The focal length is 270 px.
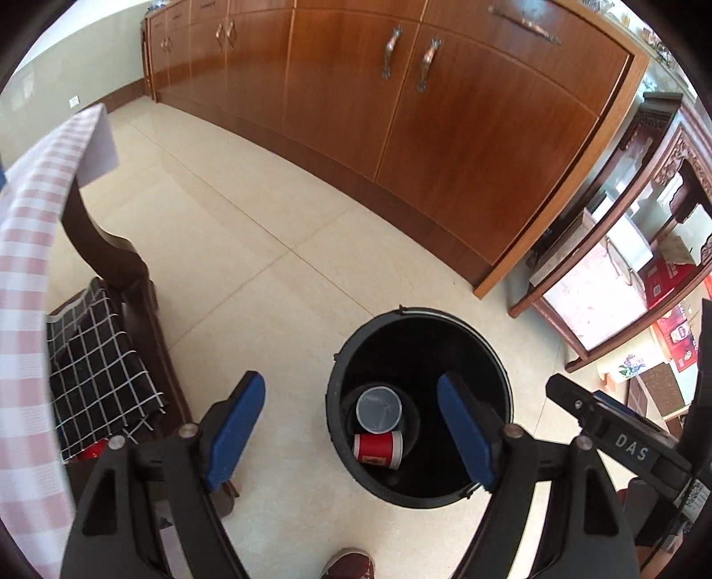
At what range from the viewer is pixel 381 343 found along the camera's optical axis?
0.359 meters

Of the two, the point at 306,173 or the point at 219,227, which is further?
the point at 306,173

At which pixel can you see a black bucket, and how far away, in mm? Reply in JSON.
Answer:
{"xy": [503, 383], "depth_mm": 303}

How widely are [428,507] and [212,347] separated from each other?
479 mm

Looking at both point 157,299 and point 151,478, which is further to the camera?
point 157,299

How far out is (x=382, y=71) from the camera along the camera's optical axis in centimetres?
43.7

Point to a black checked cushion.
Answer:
(98, 370)

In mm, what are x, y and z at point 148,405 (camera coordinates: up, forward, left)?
(-160, 320, 313)

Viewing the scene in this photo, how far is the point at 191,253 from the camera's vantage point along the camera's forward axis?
609 millimetres

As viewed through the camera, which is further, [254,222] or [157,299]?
[254,222]

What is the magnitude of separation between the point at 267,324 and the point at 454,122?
578 millimetres

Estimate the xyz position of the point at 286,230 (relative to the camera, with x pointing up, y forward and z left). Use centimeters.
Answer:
(19.2, 69.0, 16.2)

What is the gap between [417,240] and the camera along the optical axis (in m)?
0.733

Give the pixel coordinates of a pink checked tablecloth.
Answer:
(27, 267)

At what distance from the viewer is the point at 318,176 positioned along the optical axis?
32.17 inches

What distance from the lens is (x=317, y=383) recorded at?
510 mm

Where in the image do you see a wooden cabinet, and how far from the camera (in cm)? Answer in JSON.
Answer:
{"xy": [401, 134], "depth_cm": 53.2}

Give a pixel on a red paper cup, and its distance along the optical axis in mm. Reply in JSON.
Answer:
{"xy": [377, 450], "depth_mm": 401}

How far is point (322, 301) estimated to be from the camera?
1.973ft

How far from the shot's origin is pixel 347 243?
0.699m

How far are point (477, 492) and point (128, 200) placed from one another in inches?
52.34

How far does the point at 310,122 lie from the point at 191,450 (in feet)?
2.759

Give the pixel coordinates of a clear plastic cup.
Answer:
(379, 409)
